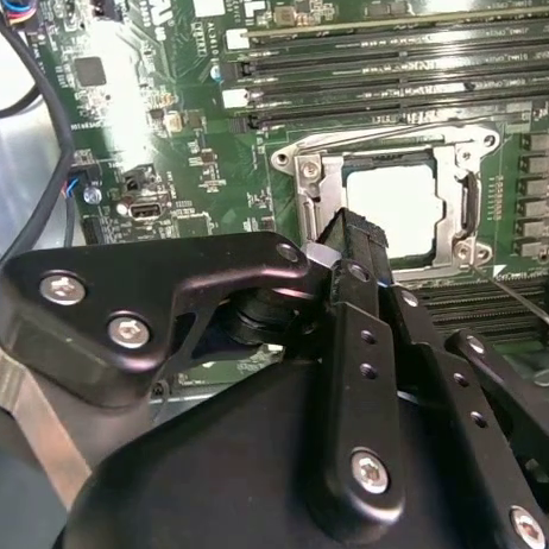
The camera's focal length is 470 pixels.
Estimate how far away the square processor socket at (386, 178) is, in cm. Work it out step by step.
Actual size ≈ 6.7 cm
Edges: (384, 128), (392, 266)
Size in pixels = sqrt((392 - 384)^2 + (266 - 128)^2) = 138 px
Distance from the camera = focal length * actual size / size in pixels = 470 * 6.7 / 138 = 22.8 cm
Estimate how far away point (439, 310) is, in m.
0.248
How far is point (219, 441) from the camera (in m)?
0.067
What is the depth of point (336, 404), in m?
0.074
